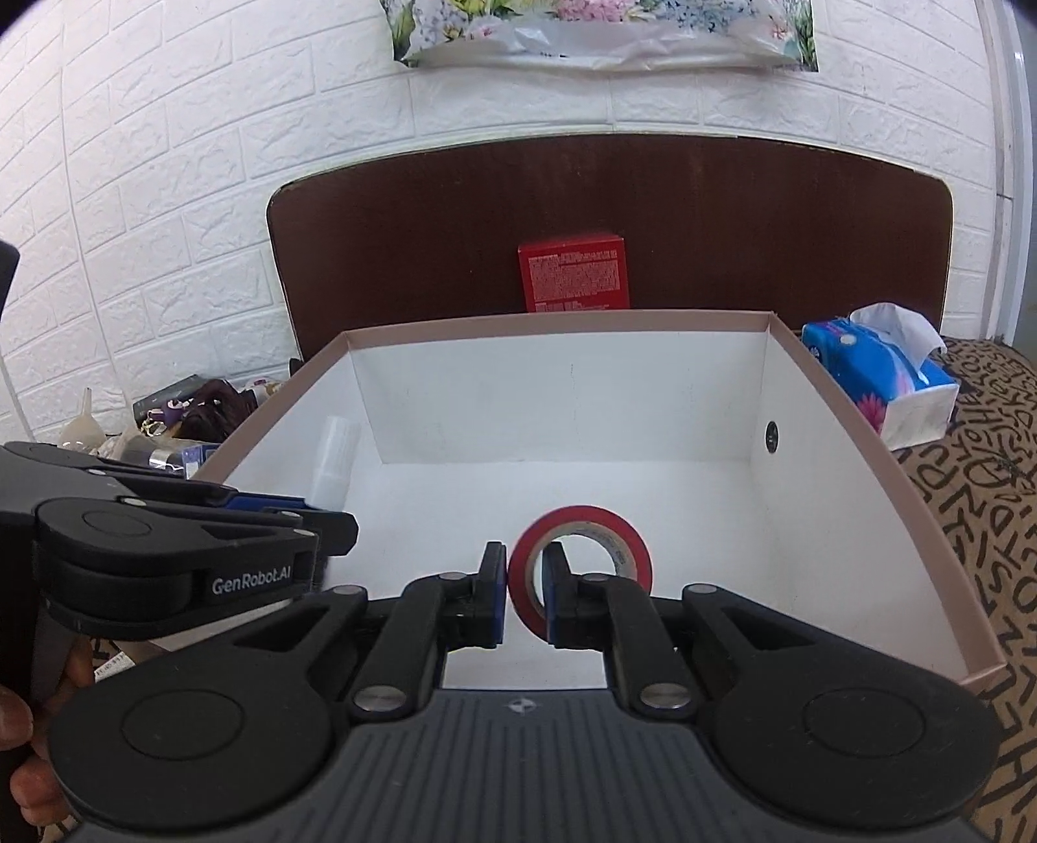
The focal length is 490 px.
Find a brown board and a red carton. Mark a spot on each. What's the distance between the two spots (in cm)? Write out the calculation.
Brown board: pixel (797, 232), depth ≈ 39.4 cm
Red carton: pixel (581, 273), depth ≈ 38.3 cm
Offset in the image plane ≈ 23.4 cm
Depth offset = 39.4 - 38.3 = 1.1 cm
Distance = sqrt(offset in the image plane^2 + depth offset^2) = sqrt(23.4^2 + 1.1^2) = 23.4 cm
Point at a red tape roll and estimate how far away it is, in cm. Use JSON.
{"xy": [592, 522], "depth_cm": 12.2}
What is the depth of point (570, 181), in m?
0.375
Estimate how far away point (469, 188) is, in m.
0.375
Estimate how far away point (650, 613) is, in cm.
7.9
